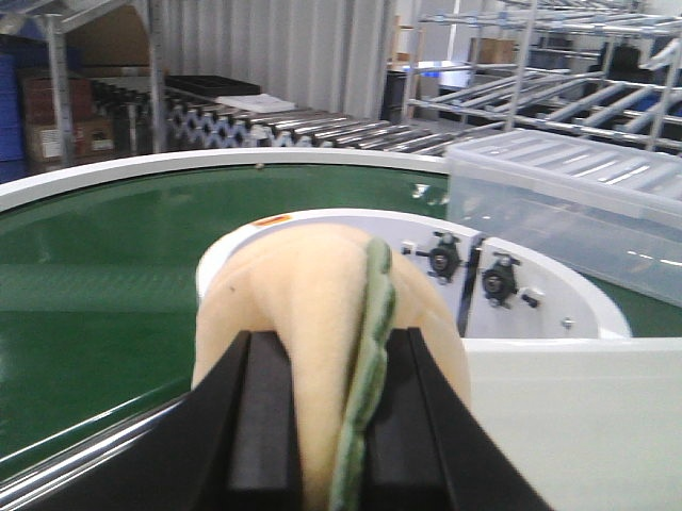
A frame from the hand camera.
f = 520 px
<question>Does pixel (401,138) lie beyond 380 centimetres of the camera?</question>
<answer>No.</answer>
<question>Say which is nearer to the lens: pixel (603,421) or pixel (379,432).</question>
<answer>Pixel (379,432).</answer>
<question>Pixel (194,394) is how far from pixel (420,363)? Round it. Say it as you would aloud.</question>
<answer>Four centimetres.</answer>
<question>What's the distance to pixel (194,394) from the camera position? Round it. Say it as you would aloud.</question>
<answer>Ten centimetres.</answer>
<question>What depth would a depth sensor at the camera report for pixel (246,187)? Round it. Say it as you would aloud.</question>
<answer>One hundred thirty-three centimetres.</answer>
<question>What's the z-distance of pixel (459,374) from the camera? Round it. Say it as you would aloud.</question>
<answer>Fifteen centimetres.</answer>
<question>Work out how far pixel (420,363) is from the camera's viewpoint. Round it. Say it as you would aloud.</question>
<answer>Eleven centimetres.</answer>
